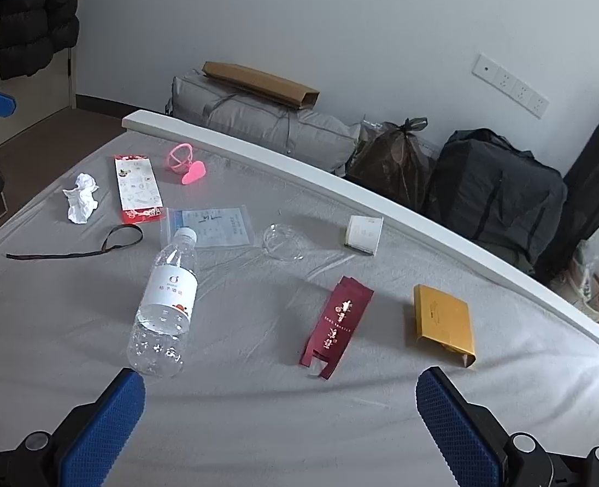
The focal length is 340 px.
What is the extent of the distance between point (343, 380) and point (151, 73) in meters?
1.624

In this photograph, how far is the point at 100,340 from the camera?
0.340 m

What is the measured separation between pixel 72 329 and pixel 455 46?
1.365m

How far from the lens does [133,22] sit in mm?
1230

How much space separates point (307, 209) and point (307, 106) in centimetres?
78.8

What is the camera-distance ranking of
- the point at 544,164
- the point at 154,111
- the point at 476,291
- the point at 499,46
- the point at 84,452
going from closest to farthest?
the point at 84,452, the point at 476,291, the point at 499,46, the point at 544,164, the point at 154,111

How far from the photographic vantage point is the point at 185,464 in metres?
0.273

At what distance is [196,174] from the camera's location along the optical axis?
0.591m

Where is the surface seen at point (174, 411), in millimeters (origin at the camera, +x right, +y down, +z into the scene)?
(-134, 177, 311)

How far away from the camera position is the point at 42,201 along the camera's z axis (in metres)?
0.462

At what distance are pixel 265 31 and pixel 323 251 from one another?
1.081 metres

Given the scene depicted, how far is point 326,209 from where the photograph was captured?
639 millimetres

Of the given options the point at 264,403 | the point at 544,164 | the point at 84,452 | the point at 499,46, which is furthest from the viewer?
the point at 544,164

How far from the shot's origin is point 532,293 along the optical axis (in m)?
0.640

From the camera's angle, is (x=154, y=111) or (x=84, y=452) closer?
(x=84, y=452)

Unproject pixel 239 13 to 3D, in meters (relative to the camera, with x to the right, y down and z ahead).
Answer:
(-0.226, -0.955, 1.138)

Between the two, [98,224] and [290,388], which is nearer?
[290,388]

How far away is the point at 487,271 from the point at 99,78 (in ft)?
6.420

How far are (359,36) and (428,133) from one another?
460 mm

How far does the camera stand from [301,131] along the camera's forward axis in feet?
3.480

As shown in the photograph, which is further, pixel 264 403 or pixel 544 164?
pixel 544 164

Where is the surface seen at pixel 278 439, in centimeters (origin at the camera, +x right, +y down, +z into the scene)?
(-2.1, 21.1, 32.3)

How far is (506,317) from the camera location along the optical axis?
0.579m
